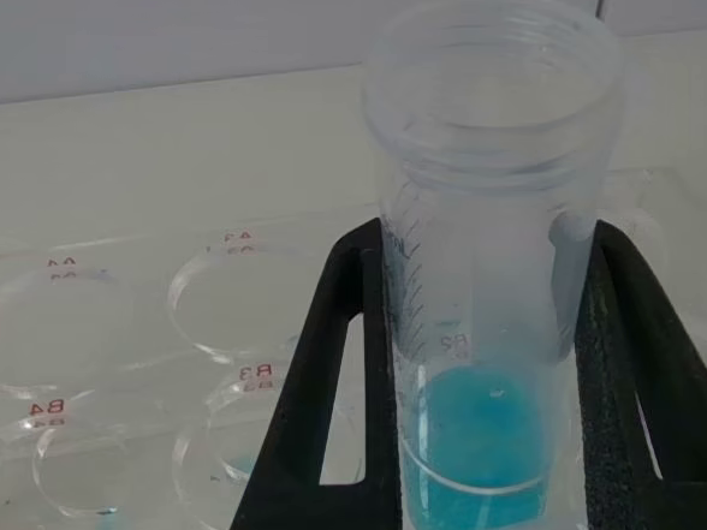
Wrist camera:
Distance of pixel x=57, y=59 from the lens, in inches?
12.8
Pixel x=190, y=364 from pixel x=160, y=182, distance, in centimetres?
8.9
